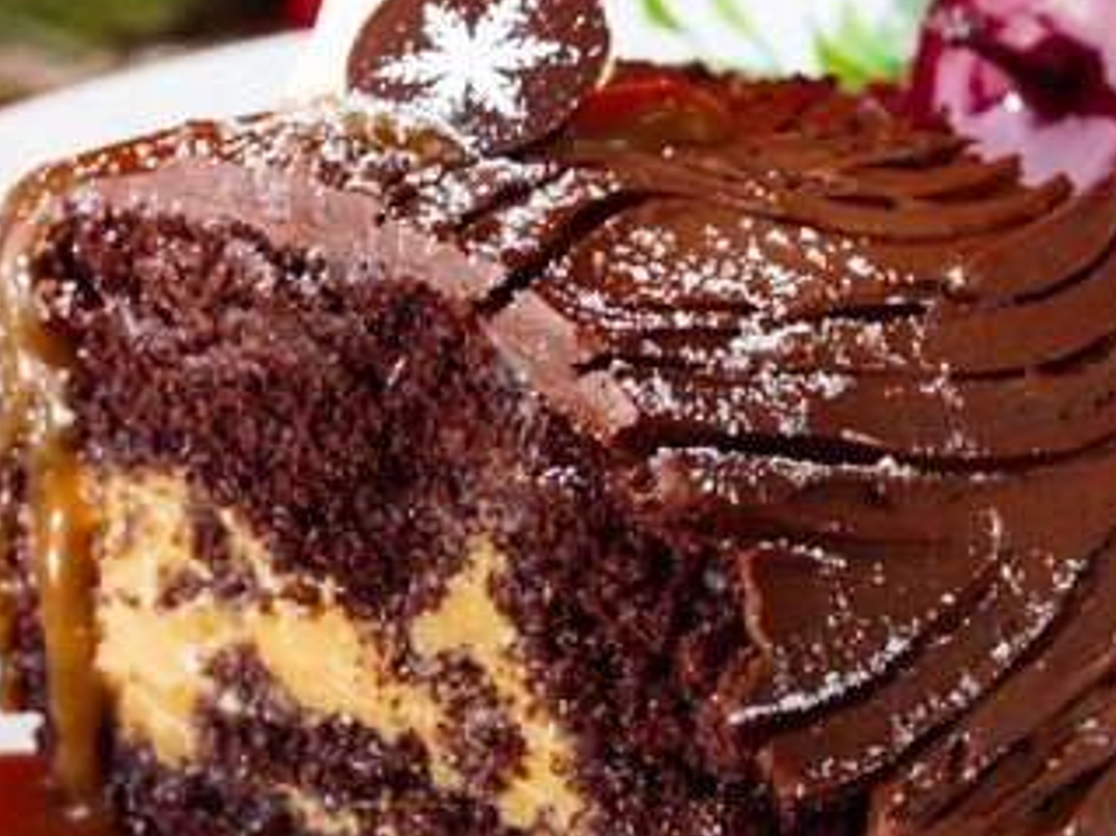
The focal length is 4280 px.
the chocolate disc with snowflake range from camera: 37.0 cm
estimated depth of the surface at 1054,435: 36.3 cm
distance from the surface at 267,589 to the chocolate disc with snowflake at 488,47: 5.4 cm
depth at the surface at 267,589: 38.5 cm
